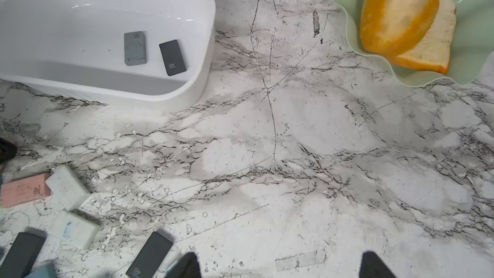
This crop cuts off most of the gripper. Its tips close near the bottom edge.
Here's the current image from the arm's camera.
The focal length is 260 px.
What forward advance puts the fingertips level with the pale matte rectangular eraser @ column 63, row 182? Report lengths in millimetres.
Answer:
170 mm.
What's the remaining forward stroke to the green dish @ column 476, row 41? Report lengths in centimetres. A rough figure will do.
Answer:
30 cm.
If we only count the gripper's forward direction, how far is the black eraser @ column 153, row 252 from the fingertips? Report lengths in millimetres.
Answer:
127 mm.
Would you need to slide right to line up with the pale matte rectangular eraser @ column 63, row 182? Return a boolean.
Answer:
False
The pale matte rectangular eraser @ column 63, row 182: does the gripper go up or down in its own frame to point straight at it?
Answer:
Down.
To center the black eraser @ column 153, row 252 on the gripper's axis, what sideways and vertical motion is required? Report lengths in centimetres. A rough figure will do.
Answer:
14 cm left, 15 cm down.
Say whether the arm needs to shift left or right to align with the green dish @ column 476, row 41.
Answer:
Right.
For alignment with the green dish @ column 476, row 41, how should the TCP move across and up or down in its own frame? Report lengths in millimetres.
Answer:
260 mm right, 26 mm up.
